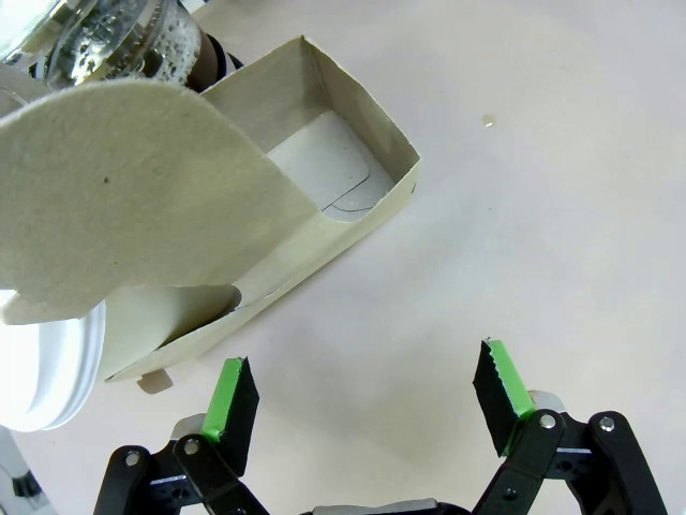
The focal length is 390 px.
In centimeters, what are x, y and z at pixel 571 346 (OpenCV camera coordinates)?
(14.9, 5.4, 21.9)

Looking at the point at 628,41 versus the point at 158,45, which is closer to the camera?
the point at 158,45

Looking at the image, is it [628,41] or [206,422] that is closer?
[206,422]

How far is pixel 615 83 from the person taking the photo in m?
0.22

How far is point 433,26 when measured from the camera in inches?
9.58

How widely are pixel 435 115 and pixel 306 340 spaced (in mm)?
170

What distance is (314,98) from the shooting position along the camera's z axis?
22.5 centimetres

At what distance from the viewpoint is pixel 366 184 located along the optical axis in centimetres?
24.4

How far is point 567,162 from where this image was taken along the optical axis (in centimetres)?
22.6

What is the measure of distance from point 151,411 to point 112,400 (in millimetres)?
42

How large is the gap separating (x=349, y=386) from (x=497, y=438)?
0.14 metres

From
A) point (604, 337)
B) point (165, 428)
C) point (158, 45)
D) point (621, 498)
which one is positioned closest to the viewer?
point (621, 498)

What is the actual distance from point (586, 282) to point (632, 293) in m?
0.04

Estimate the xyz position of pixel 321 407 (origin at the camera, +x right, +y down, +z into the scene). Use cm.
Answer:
(-1.4, 9.3, 24.0)

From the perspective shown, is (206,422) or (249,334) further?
(249,334)

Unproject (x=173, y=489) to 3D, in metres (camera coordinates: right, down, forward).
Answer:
(-0.046, 0.062, 0.086)

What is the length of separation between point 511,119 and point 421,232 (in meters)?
0.10

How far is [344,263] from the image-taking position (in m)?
0.24

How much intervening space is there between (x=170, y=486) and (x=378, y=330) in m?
0.17

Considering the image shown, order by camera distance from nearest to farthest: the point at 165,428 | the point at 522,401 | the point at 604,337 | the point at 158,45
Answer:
the point at 522,401 < the point at 158,45 < the point at 604,337 < the point at 165,428

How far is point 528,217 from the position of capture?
228 millimetres

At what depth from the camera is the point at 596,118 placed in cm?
22.3

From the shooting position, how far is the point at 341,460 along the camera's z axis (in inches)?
9.30
